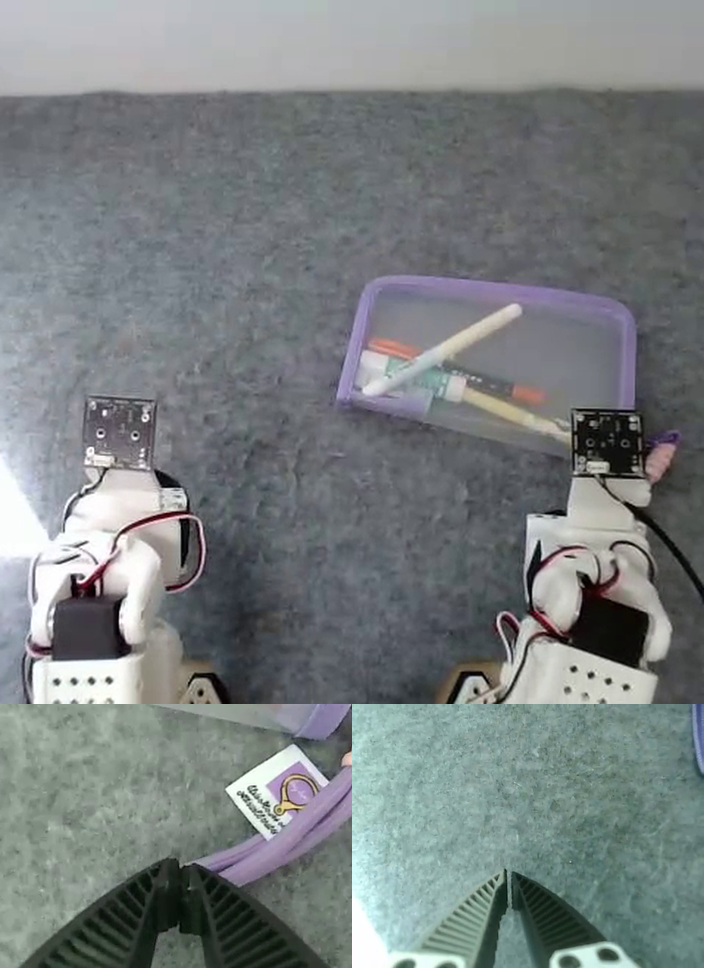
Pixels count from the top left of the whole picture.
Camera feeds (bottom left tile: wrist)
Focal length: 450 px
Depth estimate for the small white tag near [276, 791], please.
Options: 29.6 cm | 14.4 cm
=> 14.4 cm
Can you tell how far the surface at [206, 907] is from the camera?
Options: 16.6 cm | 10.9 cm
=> 10.9 cm
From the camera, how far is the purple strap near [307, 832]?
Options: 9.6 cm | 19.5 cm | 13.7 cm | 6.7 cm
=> 13.7 cm
